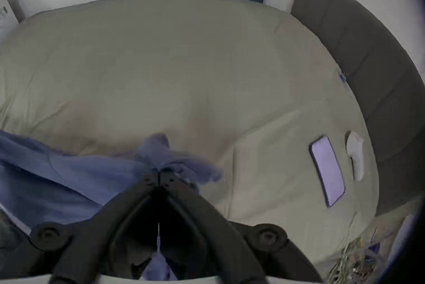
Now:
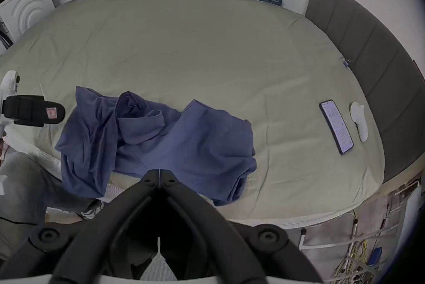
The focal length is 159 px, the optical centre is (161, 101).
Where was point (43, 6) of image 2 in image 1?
[5, 25]
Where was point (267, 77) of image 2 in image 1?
[242, 121]
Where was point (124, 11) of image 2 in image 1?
[77, 30]
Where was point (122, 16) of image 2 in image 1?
[73, 36]
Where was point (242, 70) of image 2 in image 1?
[207, 114]
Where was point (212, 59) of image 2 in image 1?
[167, 100]
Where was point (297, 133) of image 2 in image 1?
[274, 200]
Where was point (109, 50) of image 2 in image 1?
[51, 91]
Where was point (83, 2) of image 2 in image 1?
[44, 16]
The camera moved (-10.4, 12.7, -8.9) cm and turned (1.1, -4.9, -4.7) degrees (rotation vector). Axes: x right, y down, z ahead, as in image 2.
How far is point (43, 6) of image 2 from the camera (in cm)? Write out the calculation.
Match in image 1: (5, 25)
Lens distortion: too large to triangulate
Depth by eye ≈ 102.9 cm
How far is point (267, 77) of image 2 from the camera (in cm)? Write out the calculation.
Match in image 1: (242, 121)
Lens distortion: too large to triangulate
Depth by eye ≈ 37.6 cm
